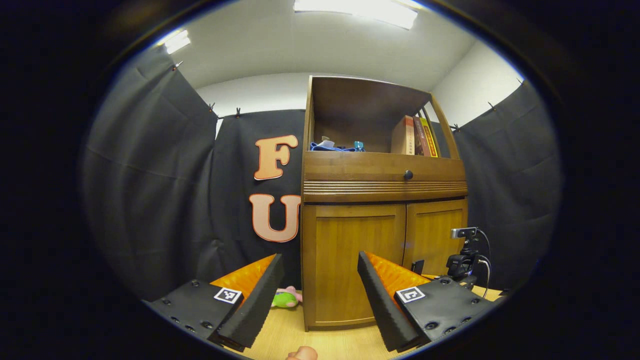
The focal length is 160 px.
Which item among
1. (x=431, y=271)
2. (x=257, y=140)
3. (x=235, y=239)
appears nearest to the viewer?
(x=431, y=271)

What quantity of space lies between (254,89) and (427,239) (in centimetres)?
251.0

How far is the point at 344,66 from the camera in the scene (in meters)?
1.689

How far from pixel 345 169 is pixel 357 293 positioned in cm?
40.4

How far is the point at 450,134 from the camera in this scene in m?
0.446

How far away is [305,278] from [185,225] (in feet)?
2.249

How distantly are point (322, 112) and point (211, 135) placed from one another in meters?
0.764

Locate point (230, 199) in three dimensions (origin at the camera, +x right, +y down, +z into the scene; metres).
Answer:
(-0.535, 0.122, 0.853)

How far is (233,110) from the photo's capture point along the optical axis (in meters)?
1.067

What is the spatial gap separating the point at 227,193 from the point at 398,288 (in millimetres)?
987

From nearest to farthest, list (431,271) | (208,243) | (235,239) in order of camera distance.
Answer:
(431,271) < (208,243) < (235,239)

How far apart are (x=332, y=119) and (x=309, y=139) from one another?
1.446 ft

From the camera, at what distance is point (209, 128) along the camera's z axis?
858 mm

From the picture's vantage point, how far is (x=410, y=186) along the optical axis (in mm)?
384

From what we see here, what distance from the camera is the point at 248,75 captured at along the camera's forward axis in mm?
1871

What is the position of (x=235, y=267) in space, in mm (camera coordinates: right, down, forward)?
(-518, 602, 762)

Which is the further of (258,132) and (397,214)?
(258,132)

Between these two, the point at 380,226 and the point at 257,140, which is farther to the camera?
the point at 257,140

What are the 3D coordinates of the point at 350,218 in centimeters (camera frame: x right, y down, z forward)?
(7.8, 10.1, 37.7)

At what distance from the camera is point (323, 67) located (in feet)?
5.737

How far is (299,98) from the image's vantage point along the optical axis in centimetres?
174.4

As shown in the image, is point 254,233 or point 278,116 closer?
point 254,233

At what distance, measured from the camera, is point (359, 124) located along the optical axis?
0.836 meters
